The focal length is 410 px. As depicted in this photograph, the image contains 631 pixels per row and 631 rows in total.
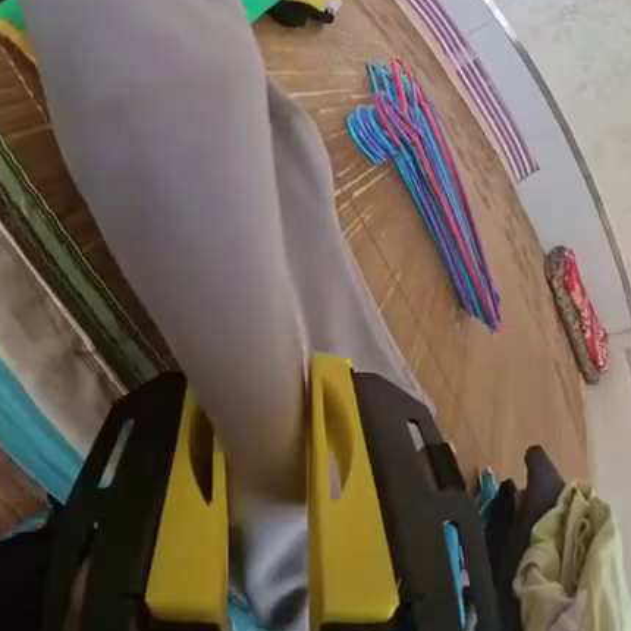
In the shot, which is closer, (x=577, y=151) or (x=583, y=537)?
(x=583, y=537)

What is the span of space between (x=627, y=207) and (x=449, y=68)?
1.264 m

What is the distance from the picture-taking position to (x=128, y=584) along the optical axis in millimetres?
53

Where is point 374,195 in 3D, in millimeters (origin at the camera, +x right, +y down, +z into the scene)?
(82, -163, 550)

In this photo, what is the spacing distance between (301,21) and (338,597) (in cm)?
73.9

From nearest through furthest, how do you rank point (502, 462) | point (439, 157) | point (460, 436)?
point (460, 436) < point (502, 462) < point (439, 157)

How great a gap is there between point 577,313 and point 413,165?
5.898 feet

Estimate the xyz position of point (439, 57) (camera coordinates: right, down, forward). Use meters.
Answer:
(0.689, -1.397, 1.976)

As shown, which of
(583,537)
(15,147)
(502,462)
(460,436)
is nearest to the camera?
(15,147)

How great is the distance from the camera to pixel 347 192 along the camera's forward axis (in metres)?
0.486

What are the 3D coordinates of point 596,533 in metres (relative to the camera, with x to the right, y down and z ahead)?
(0.300, 0.213, 0.335)

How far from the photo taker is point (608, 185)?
78.43 inches

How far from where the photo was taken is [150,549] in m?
0.060

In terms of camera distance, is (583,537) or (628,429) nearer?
(583,537)

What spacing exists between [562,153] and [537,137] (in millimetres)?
167

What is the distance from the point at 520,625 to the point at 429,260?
50.7cm

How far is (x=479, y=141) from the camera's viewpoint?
5.821 feet

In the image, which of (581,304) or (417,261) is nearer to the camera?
(417,261)

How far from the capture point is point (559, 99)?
1.889 metres

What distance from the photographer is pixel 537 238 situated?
228.7 cm

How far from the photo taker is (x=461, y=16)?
1.862 m

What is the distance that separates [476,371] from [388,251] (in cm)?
28.1

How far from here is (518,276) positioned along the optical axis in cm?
131.6
